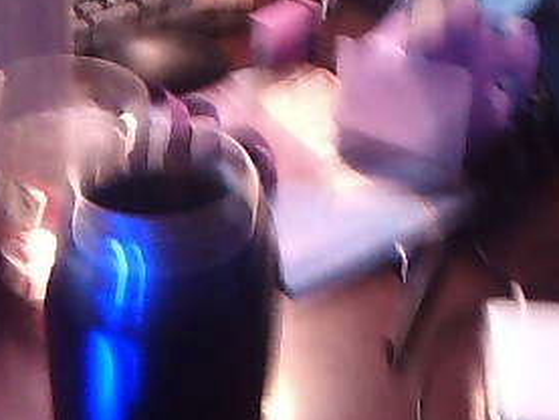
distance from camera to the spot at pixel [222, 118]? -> 629 millimeters
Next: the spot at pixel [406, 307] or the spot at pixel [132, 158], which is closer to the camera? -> the spot at pixel [132, 158]
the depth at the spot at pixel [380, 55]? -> 561 millimeters
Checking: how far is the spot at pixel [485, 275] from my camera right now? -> 522 millimeters
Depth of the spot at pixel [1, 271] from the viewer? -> 514 millimeters
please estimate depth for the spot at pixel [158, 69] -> 647 millimeters
